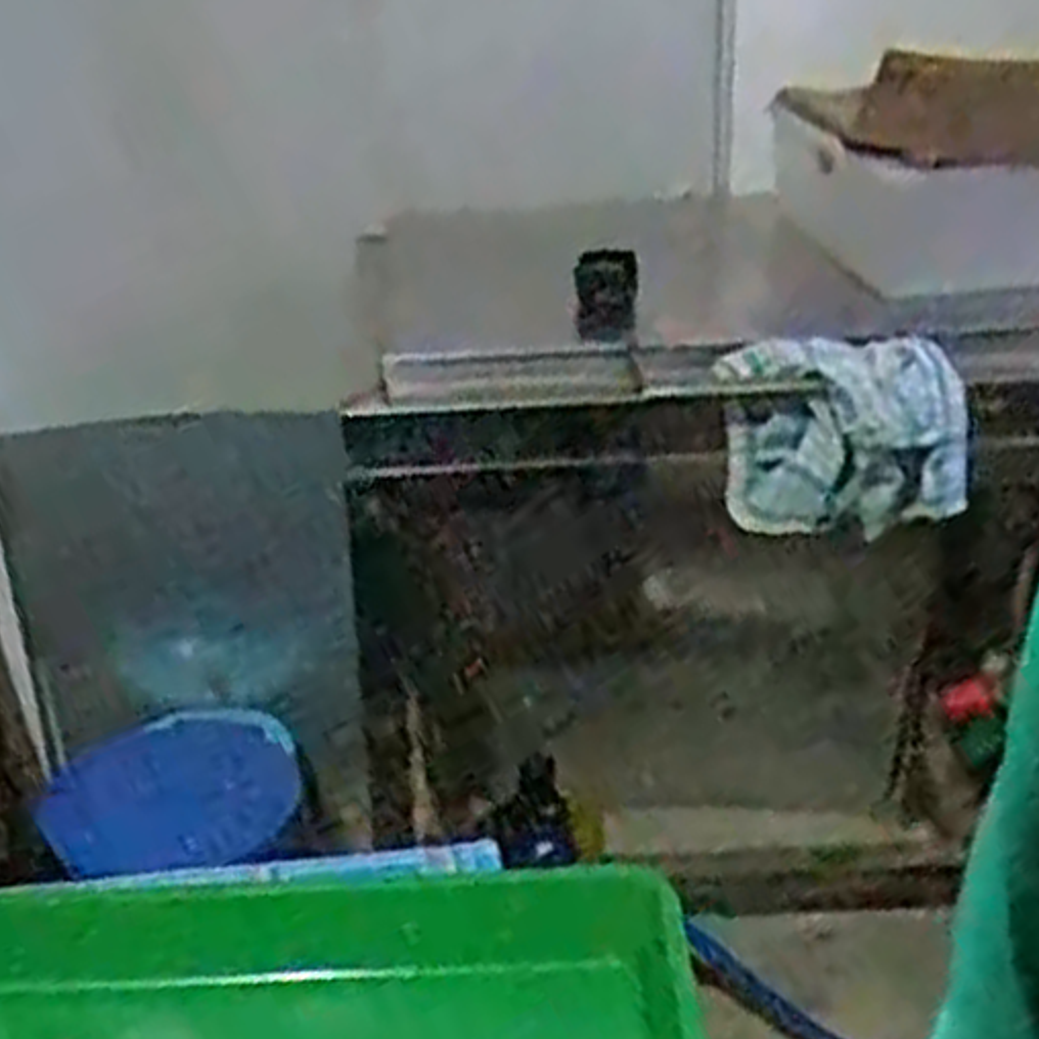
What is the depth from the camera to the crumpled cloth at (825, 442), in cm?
127.3
